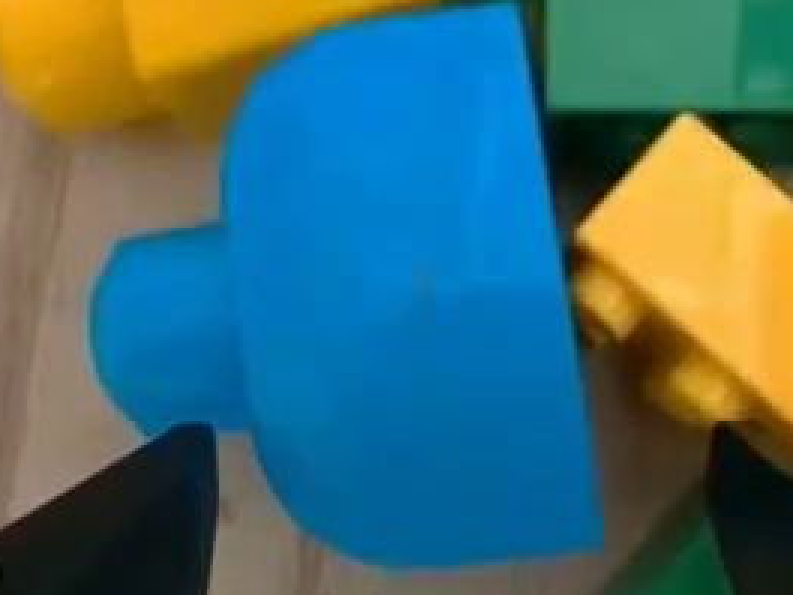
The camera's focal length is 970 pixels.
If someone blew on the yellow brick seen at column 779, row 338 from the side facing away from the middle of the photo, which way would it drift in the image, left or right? left
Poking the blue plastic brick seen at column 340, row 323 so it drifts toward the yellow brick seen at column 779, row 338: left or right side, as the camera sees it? left
